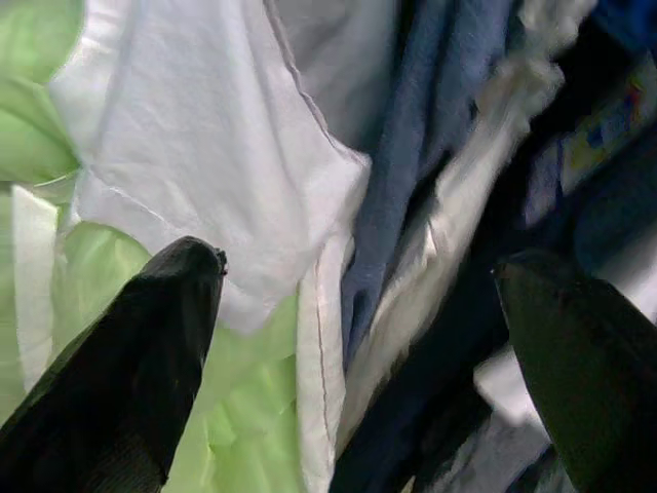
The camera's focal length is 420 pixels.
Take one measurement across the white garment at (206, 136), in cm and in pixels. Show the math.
Physical size ≈ 12.8 cm
Edge pixels: (137, 240), (281, 27)
Apparent size = √((281 - 137)² + (240 - 27)²) = 257 px
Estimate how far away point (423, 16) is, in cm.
18.3
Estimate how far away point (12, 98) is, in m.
0.234
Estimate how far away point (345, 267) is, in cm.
31.6
